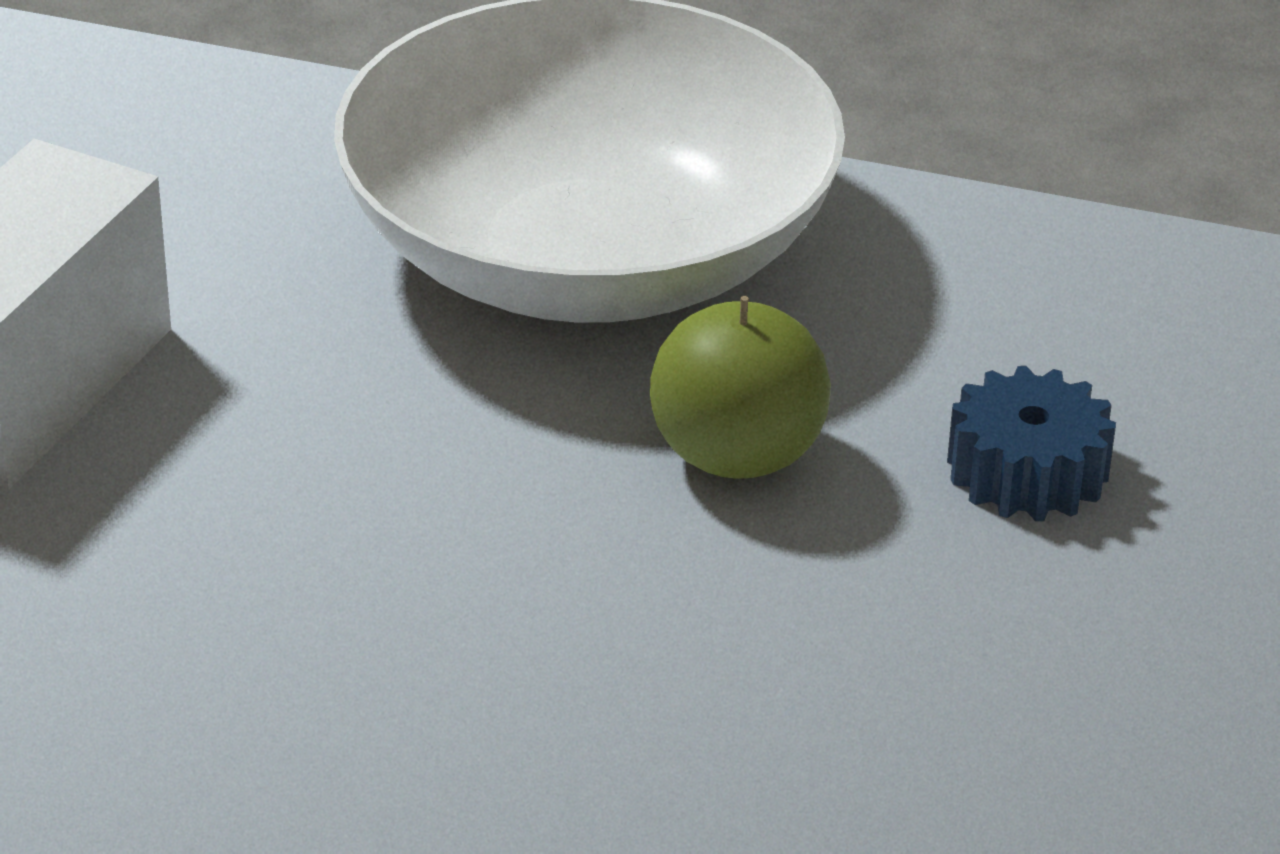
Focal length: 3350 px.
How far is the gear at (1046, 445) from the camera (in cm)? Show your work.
Actual size: about 5.4 cm
Edge pixels: (949, 435), (1111, 452)
Size in the image = sqrt((1111 - 949)^2 + (452 - 435)^2) = 163 px
Depth = focal length * actual size / size in the image = 3350 * 5.4 / 163 = 111.0 cm
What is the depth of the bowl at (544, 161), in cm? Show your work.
Actual size: about 17.6 cm
Edge pixels: (340, 161), (840, 161)
Size in the image = 840 - 340 = 500 px
Depth = focal length * actual size / size in the image = 3350 * 17.6 / 500 = 117.9 cm
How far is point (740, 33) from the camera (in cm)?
125.4
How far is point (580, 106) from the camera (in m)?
1.273
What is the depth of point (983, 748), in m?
1.026
